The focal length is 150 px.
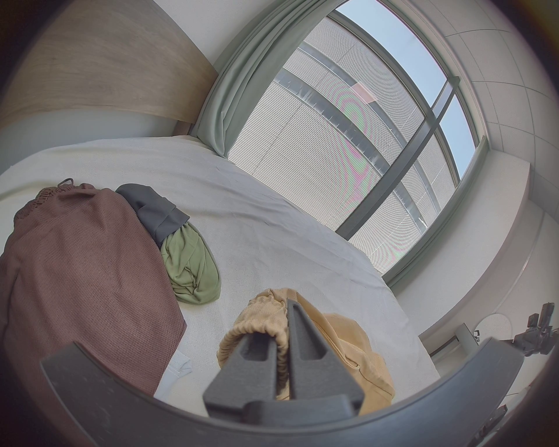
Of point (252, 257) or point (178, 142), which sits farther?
point (178, 142)

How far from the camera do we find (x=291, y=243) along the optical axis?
58.1 centimetres

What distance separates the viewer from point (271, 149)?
1.080m

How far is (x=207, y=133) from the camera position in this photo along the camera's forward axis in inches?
32.48

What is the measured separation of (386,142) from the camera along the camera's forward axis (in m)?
1.114

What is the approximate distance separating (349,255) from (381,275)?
1172mm

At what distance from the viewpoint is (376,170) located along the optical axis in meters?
1.243

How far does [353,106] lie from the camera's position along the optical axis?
3.143 feet

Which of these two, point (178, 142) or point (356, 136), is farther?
point (356, 136)

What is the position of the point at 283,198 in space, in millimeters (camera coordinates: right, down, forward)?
(31, -184, 1093)

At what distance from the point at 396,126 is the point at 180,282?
1.822 meters

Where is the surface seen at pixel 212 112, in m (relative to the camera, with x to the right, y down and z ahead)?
(-0.417, -0.695, 0.755)

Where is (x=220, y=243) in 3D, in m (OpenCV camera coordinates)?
(-0.136, 0.046, 0.336)

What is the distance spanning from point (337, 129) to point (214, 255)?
50.17 inches

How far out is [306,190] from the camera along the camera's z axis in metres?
1.277

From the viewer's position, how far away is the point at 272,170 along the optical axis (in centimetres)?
115.9

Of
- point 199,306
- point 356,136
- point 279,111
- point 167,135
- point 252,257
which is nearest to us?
point 199,306

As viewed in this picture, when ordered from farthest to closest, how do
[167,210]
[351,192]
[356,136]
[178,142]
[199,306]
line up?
1. [351,192]
2. [356,136]
3. [178,142]
4. [167,210]
5. [199,306]

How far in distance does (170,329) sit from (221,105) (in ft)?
3.590

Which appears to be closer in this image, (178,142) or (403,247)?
(178,142)

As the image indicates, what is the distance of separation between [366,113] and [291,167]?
829mm

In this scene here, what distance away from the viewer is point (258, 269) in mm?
349

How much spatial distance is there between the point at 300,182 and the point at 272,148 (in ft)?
1.183
